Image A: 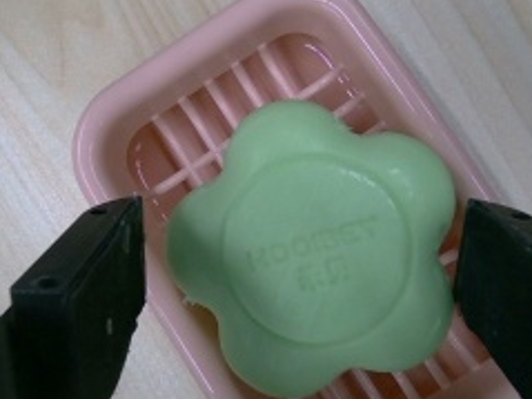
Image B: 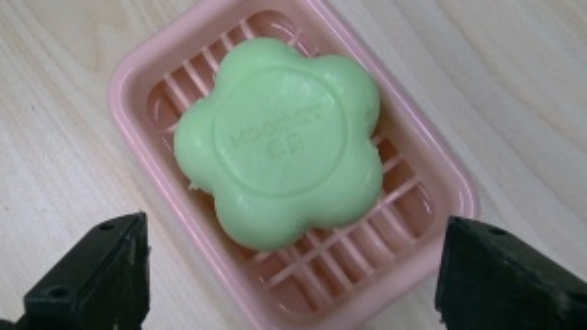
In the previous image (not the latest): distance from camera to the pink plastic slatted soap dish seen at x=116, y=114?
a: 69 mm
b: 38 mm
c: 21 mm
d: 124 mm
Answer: d
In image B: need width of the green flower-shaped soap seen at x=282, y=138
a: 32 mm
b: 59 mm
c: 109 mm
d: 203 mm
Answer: b
